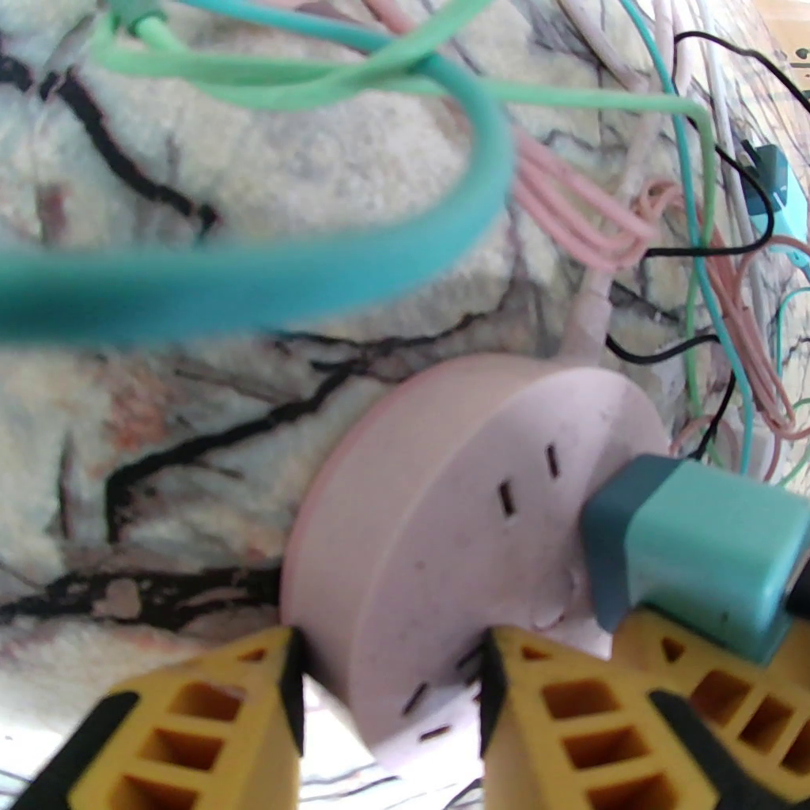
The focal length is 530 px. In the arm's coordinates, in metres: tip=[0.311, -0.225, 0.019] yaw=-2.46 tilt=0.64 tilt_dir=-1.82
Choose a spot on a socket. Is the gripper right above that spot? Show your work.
Socket: pixel (425, 553)
Where the gripper would land: (366, 633)
Error right in the picture ≈ 0.003 m
Error up in the picture ≈ 0.021 m
Picture right, in the arm's axes = (cos(yaw), sin(yaw)) = (cos(-2.46), sin(-2.46)) = (-0.777, -0.630)
Picture up, in the arm's axes = (-sin(yaw), cos(yaw)) = (0.630, -0.777)
Move = error right × picture right + error up × picture up = 0.003 × (-0.777, -0.630) + 0.021 × (0.630, -0.777) = (0.011, -0.018) m
Target = tip + move = (0.311, -0.225) + (0.011, -0.018) = (0.322, -0.243) m
Distance to move = √(0.011² + (-0.018)²) = 0.021 m
Lined up (within 0.02 m)? 0.021 ≥ 0.02, so no
